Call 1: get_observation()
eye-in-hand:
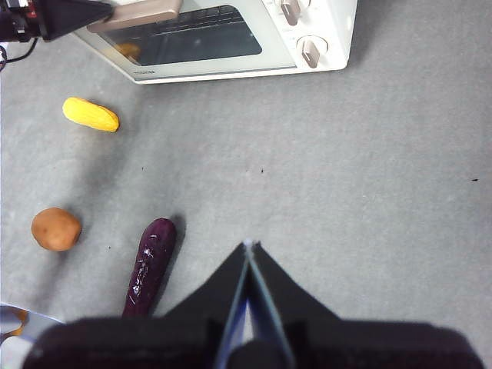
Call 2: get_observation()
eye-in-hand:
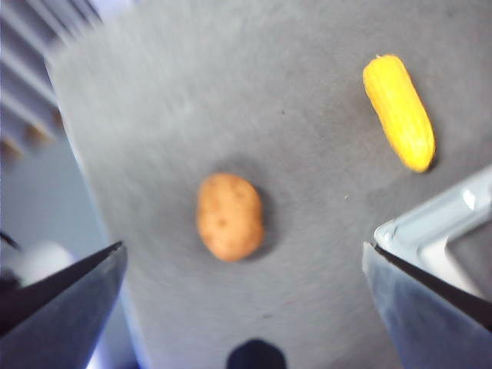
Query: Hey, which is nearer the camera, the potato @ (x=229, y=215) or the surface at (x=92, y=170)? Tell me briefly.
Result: the potato @ (x=229, y=215)
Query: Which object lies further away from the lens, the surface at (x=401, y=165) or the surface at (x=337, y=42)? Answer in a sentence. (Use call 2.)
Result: The surface at (x=337, y=42) is further.
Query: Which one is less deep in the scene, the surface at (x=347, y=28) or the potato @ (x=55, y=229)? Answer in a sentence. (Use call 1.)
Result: The surface at (x=347, y=28) is closer.
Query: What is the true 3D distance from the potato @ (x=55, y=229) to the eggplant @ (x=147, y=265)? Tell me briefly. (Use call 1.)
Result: Roughly 18.6 centimeters.
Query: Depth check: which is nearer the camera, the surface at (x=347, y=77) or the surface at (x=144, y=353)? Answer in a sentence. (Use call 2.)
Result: The surface at (x=144, y=353) is in front.
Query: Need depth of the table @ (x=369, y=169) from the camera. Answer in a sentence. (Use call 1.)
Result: That's 42.0 centimeters.
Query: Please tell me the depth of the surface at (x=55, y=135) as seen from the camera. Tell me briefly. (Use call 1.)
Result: Approximately 68.6 centimeters.
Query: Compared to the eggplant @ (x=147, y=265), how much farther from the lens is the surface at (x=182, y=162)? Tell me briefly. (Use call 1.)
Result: About 7.6 centimeters further away.
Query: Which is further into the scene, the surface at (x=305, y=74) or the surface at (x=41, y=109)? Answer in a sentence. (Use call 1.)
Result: It's the surface at (x=41, y=109).
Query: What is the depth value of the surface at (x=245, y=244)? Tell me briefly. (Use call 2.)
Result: About 31.8 centimeters.
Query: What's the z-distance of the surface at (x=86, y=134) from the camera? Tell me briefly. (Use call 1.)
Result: Depth: 65.0 centimeters.
